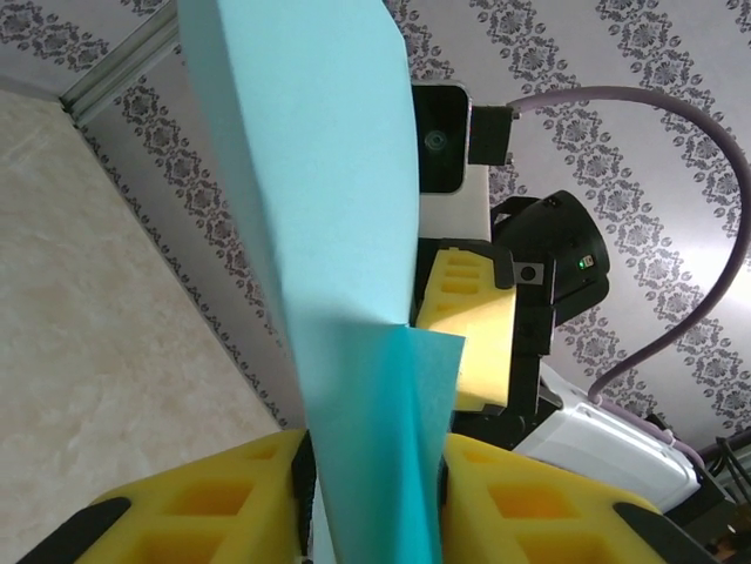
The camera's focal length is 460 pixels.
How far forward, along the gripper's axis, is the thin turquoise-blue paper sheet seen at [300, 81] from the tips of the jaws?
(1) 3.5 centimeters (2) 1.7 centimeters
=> 2
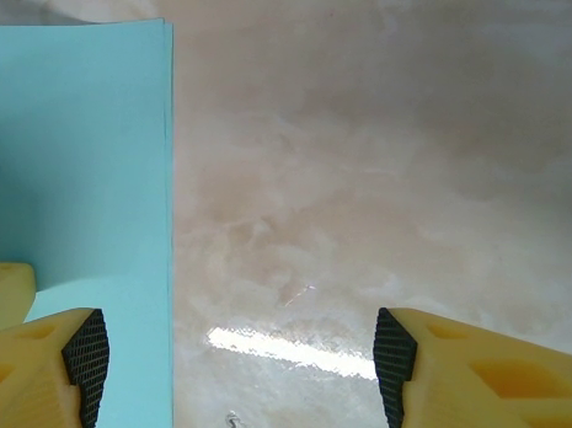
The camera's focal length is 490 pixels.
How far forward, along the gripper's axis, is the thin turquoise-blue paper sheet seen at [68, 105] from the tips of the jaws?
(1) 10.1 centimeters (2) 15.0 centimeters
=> 1
